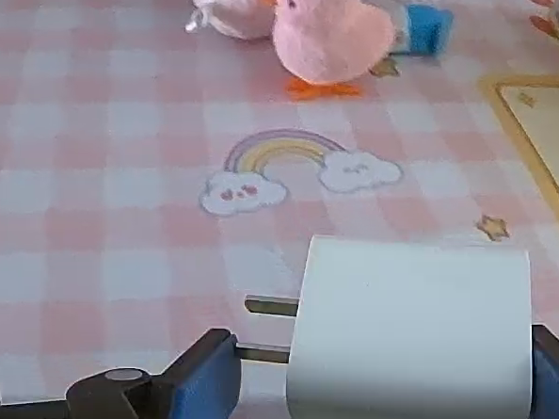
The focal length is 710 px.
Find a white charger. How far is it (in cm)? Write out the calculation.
Location: (412, 351)
Opposite edges: (292, 335), (531, 345)
Size in the image = √((531 - 292)² + (345 - 335)²) = 239 px
Physical size ≈ 4.7 cm
Depth = focal length × physical size / size in the image = 710 × 4.7 / 239 = 14.0 cm
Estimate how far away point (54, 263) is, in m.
0.27
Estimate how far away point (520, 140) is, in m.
0.41
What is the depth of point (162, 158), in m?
0.34
